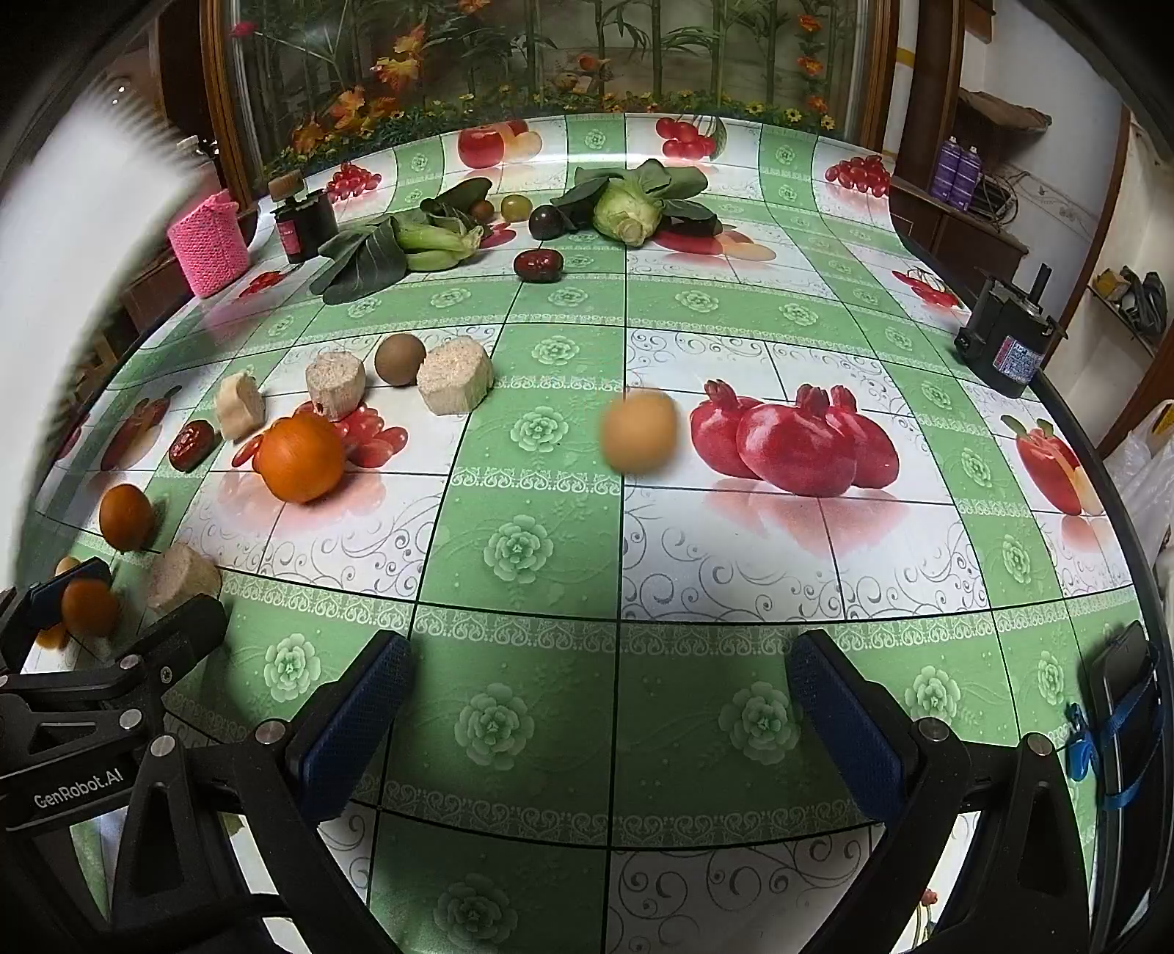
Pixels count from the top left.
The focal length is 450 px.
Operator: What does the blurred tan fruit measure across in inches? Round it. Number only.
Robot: 1
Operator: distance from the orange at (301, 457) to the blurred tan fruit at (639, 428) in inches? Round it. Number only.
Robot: 4
